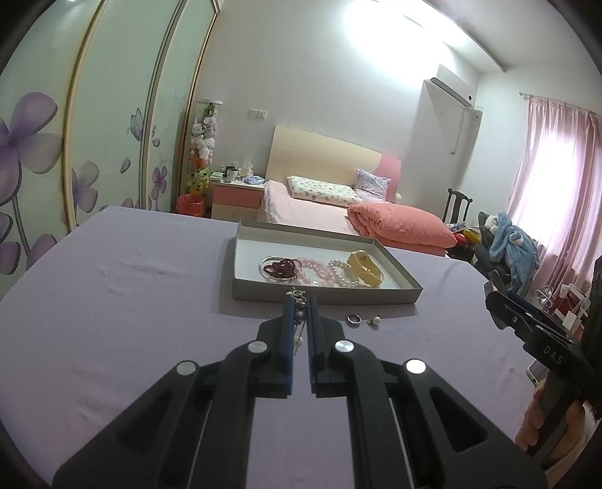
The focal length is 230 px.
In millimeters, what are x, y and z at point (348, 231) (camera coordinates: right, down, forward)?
(327, -90, 1535)

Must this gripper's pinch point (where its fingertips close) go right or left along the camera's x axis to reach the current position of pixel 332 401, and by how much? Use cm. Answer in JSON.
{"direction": "right", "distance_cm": 3.3}

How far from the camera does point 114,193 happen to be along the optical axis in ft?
3.043

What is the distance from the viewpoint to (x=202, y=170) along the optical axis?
192.5cm

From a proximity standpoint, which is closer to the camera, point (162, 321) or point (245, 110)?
point (162, 321)

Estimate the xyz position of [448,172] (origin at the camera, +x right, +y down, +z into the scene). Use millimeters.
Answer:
(2048, -999, 2594)

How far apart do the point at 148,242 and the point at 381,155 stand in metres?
2.464

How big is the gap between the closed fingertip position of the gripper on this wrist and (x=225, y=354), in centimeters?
14.4

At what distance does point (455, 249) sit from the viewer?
2.061m

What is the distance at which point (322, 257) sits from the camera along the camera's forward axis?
0.468 metres

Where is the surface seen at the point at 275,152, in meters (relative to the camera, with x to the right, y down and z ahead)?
(-0.236, -0.900, 2.102)

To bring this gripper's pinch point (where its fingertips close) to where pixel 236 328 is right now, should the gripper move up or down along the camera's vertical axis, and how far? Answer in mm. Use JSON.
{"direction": "down", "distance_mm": 64}

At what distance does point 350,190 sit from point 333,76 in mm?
1233

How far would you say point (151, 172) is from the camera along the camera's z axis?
1.331 meters

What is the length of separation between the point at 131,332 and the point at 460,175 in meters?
3.618

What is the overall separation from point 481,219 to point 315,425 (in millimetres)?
2470

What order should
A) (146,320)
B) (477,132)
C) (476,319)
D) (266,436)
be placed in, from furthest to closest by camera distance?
(477,132), (476,319), (146,320), (266,436)

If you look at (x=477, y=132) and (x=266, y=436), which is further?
(x=477, y=132)

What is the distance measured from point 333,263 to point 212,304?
9.66 inches

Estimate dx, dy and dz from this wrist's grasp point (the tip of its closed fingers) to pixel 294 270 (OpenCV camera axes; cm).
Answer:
(-0.9, 0.7, 24.9)

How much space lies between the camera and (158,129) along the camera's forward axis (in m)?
1.269

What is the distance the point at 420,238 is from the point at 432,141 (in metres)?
1.851

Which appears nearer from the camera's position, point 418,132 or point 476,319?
point 476,319

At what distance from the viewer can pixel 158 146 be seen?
1343 mm

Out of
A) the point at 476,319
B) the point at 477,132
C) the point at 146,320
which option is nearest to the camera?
the point at 146,320

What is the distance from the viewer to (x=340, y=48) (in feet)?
5.644

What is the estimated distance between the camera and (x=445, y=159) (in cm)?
249.8
